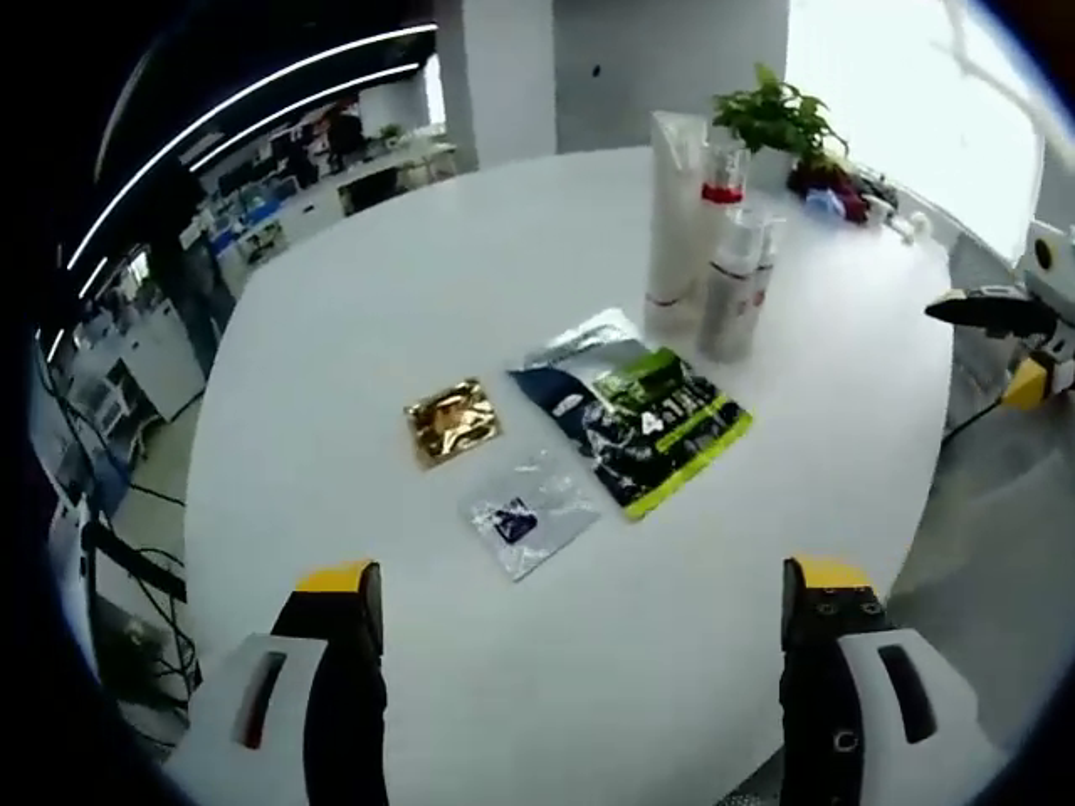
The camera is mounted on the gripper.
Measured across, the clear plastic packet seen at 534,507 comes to 0.06 m.
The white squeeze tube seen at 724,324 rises 0.12 m from the table.
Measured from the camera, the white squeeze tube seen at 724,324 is 0.24 m away.
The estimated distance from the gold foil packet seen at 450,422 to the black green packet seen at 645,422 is 0.14 m.
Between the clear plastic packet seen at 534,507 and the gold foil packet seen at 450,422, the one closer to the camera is the clear plastic packet.
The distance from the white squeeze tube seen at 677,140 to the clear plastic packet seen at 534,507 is 0.25 m.
